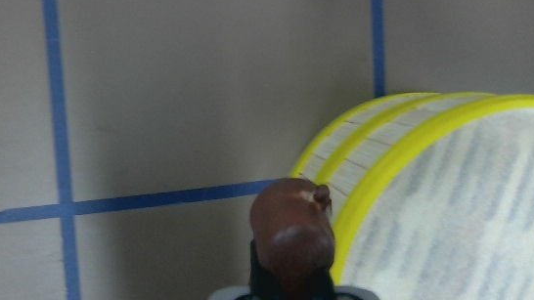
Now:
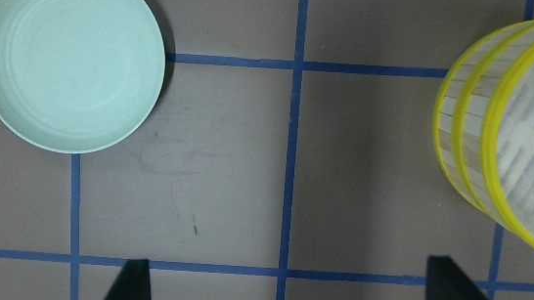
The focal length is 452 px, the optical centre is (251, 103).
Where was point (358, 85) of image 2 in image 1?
[163, 223]
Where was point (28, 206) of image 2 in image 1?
out of view
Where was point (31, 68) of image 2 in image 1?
out of view
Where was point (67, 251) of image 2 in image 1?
out of view
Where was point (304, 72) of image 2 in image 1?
[78, 218]
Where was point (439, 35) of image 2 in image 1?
[266, 134]
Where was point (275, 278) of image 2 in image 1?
out of view
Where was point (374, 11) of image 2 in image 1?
[168, 113]
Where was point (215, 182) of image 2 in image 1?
out of view
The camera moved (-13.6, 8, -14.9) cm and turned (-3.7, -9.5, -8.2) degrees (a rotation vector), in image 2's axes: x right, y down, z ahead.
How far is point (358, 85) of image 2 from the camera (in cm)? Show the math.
Match in image 1: (163, 223)
Lens distortion: small
With the camera's turn undone = (163, 223) rotated by (3.7, 9.5, 8.2) degrees = (226, 182)
Parallax in x = 226 - 358 = -132 px
Pixels from centre = 226 - 251 = -25 px
Depth = (focal length * move right - pixels from centre * move ahead) / parallax = (452 * (-13.6) - (-25) * (-14.9)) / (-132) = (-6147.2 - 372.5) / (-132) = -6519.7 / (-132) = 49.4 cm
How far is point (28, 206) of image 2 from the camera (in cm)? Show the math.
Match in image 1: out of view, so can't triangulate
Depth by eye ≈ 51.9 cm
